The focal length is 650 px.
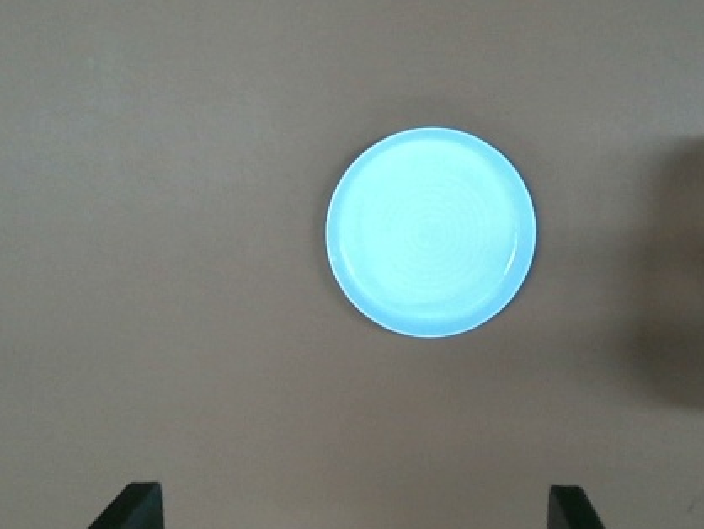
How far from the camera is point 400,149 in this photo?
0.578 metres

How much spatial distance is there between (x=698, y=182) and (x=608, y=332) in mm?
160

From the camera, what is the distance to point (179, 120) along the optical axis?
592 mm

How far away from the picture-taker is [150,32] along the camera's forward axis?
1.917 ft

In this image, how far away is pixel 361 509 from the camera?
0.628 meters

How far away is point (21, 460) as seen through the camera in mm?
636

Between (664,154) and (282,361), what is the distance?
0.400 m

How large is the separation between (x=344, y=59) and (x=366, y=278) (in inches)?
7.68

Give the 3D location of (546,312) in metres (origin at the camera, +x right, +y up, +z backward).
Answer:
(0.182, -0.045, -0.599)

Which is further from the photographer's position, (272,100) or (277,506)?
(277,506)

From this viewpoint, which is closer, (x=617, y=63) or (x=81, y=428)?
(x=617, y=63)

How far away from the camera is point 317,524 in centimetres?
63.2

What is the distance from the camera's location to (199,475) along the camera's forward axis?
63.1 cm

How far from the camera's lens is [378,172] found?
1.916 feet

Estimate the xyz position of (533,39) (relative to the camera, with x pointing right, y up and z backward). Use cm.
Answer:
(16.1, 19.9, -57.1)

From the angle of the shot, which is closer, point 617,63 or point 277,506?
point 617,63

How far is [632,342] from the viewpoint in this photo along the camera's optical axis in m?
0.598

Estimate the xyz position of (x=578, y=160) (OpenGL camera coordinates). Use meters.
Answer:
(0.206, 0.094, -0.582)

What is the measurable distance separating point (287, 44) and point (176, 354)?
29.9 cm

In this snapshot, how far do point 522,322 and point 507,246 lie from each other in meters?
0.075

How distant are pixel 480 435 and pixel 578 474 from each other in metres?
0.104
